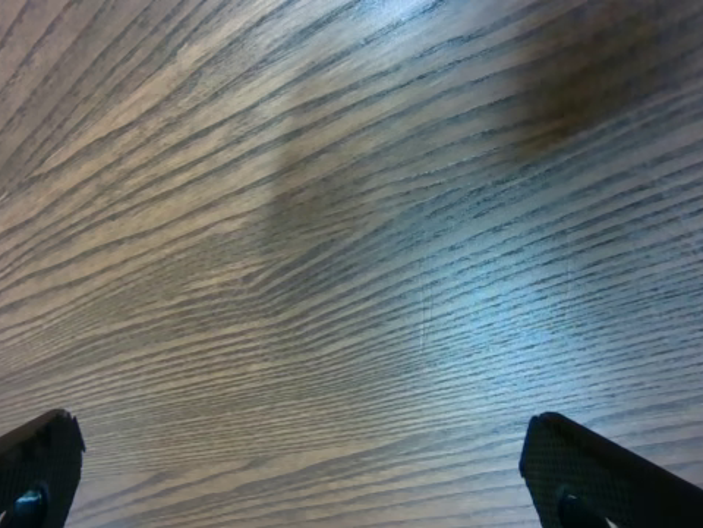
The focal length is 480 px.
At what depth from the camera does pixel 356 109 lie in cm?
13.4

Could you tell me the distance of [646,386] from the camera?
0.519 ft

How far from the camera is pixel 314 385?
0.195 meters

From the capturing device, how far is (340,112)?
13.5 cm

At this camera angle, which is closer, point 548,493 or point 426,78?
point 548,493

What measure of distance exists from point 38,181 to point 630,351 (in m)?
0.217

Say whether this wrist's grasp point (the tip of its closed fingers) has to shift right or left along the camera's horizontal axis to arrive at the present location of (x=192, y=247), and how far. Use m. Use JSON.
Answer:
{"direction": "left", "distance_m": 0.049}

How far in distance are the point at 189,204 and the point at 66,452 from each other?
0.318 feet

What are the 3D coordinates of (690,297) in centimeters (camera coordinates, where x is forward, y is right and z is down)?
(14.0, 9.3, 0.9)

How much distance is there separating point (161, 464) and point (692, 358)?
24.9 centimetres

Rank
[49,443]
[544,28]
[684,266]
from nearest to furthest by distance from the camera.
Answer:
[49,443]
[544,28]
[684,266]

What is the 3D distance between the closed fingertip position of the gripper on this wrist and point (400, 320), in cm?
7.9

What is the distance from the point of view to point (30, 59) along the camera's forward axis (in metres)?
0.148

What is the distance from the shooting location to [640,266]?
139mm

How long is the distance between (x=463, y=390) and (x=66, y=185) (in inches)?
6.61

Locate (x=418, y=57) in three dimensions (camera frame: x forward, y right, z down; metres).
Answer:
(0.124, 0.017, -0.053)

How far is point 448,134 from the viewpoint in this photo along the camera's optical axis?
132 mm

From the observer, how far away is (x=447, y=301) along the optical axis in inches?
6.27

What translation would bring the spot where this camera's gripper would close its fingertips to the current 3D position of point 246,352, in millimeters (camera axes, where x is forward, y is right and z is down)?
(100, -34, 2)

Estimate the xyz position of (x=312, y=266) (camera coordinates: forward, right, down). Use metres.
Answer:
(0.164, -0.014, 0.001)

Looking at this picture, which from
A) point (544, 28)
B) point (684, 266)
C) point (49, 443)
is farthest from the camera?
point (684, 266)

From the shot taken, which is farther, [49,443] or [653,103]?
[653,103]

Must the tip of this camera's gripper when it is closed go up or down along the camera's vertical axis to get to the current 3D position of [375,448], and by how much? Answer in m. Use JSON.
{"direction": "down", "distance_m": 0.044}

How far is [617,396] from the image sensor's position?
16.3 centimetres

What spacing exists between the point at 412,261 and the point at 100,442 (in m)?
0.225

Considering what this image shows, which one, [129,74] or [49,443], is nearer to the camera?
[49,443]

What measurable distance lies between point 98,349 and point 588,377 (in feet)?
0.678
